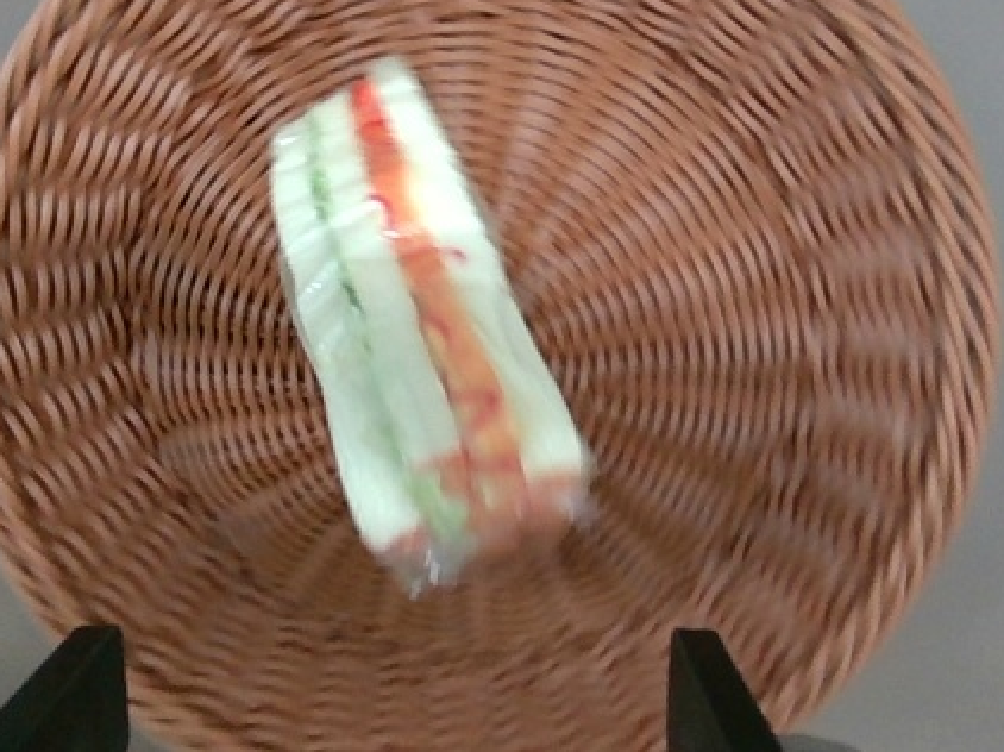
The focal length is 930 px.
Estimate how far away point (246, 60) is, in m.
0.278
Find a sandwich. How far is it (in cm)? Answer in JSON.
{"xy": [422, 339], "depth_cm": 19.8}
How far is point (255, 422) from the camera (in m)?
0.297
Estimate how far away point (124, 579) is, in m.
0.286
